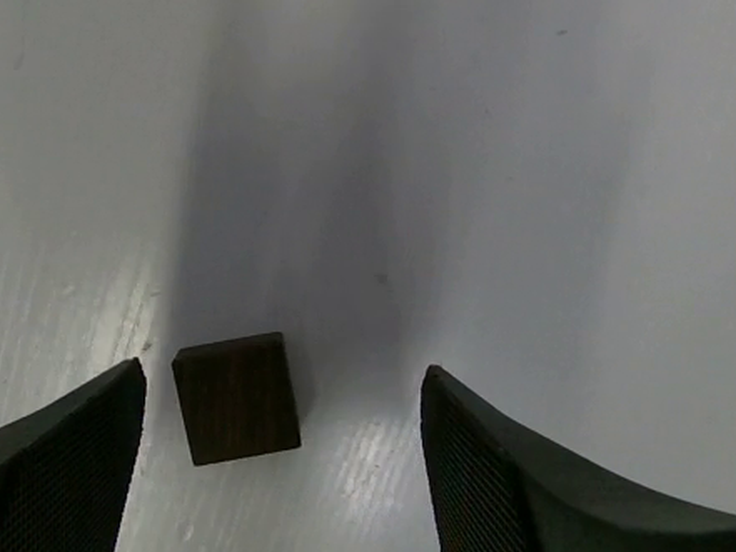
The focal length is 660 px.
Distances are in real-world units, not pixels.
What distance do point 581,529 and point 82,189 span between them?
15.3cm

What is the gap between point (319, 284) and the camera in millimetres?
182

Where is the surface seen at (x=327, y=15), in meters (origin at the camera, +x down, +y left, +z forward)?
(-0.069, 0.011, 0.174)

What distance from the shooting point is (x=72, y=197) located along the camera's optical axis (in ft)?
0.559

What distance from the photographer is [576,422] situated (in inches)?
7.78

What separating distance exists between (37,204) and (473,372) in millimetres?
131

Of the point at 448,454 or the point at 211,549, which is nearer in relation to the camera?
the point at 448,454

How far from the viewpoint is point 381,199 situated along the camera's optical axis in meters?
0.182

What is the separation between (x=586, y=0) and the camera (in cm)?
18.2

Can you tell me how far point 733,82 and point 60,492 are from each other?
0.196 metres

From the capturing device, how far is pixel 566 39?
183 millimetres

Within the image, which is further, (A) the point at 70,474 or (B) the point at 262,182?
(B) the point at 262,182

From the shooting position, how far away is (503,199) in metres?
0.186

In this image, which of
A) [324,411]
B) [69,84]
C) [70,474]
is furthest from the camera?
[324,411]

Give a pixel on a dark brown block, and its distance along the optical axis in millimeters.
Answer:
(237, 397), 170 millimeters

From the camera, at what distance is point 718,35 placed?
0.188 metres

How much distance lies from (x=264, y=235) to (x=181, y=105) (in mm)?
41

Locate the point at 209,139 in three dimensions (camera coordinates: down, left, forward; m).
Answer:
(-0.037, 0.043, 0.174)
